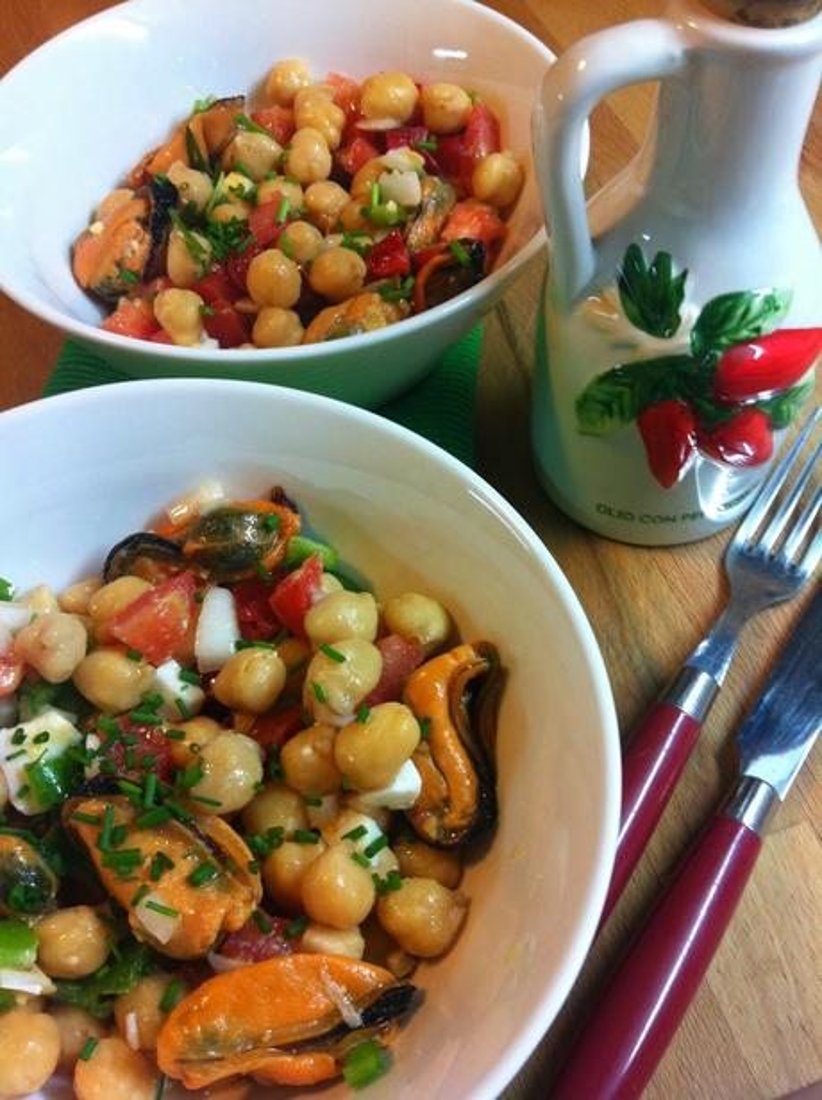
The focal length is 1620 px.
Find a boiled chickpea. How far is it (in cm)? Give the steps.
Location: (422, 916)
Endpoints: (377, 909), (463, 920)
Apparent size = √((463 - 377)² + (920 - 909)²) = 87 px
Physical size ≈ 1.4 cm
Distance = focal length · physical size / apparent size = 1620 · 1.4 / 87 = 26.1 cm
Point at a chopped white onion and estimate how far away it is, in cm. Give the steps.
Location: (217, 630)
Endpoints: (209, 671), (222, 589)
Apparent size = √((222 - 209)² + (671 - 589)²) = 83 px
Physical size ≈ 1.5 cm
Distance = focal length · physical size / apparent size = 1620 · 1.5 / 83 = 29.3 cm
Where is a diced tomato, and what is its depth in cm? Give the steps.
Location: (158, 619)
Endpoints: (129, 646), (193, 575)
Apparent size = √((193 - 129)² + (646 - 575)²) = 96 px
Physical size ≈ 1.7 cm
Distance = focal length · physical size / apparent size = 1620 · 1.7 / 96 = 28.7 cm
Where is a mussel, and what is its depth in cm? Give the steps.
Location: (456, 743)
Endpoints: (451, 846), (463, 644)
Apparent size = √((463 - 451)² + (846 - 644)²) = 202 px
Physical size ≈ 3.5 cm
Distance = focal length · physical size / apparent size = 1620 · 3.5 / 202 = 28.1 cm
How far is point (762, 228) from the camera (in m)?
0.282
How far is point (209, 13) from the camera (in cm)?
38.3
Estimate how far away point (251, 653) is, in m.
0.286
